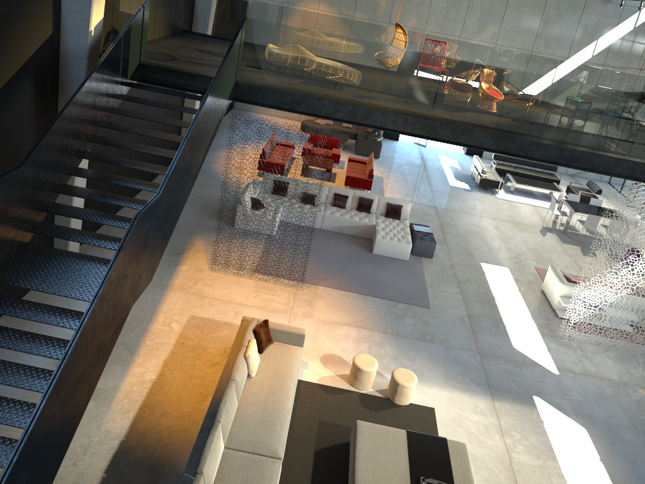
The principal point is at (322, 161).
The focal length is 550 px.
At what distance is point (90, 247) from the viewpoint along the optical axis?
10.9 m

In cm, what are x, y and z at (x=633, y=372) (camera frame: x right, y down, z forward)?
(580, 393, 1031)

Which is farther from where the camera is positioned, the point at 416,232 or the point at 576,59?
the point at 576,59

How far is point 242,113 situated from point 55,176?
1511 centimetres

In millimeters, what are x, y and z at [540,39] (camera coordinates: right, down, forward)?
(8350, -4672, 21207)

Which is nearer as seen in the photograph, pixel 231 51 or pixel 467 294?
pixel 231 51

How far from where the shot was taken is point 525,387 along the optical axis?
9314mm

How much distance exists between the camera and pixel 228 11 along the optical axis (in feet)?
98.0

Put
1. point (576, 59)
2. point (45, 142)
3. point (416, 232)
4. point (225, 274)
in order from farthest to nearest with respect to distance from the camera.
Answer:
point (576, 59), point (416, 232), point (225, 274), point (45, 142)

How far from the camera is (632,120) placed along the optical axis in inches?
475

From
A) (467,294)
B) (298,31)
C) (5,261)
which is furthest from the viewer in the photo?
(298,31)

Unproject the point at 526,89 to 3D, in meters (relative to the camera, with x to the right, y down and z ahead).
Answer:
(7.87, -2.76, 21.34)

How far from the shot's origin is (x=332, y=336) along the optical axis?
9.66m

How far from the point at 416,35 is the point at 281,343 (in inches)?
836

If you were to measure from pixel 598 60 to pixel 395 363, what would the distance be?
16879 mm

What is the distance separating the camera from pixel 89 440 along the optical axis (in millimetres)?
6814

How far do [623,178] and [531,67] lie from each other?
17055mm

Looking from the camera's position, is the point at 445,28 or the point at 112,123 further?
the point at 445,28

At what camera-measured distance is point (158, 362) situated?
8.30 metres

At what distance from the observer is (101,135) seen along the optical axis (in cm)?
1085

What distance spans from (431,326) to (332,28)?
2102 centimetres

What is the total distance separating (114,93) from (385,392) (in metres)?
6.40

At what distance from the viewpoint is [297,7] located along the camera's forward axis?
21616 mm
